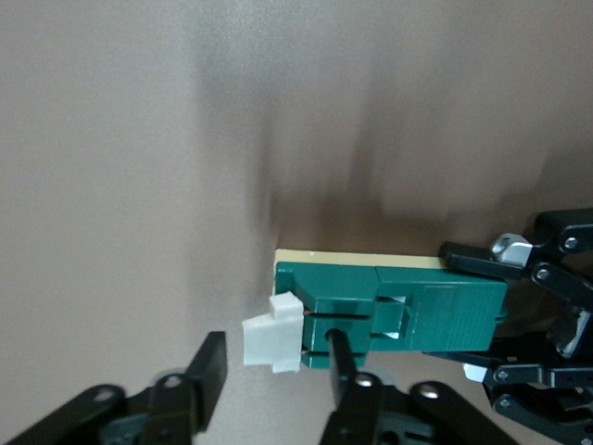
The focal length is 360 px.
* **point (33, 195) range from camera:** 18.4 cm
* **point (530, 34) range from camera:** 16.5 cm
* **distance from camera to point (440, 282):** 17.3 cm
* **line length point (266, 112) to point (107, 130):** 7.8 cm
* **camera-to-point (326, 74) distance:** 16.8 cm
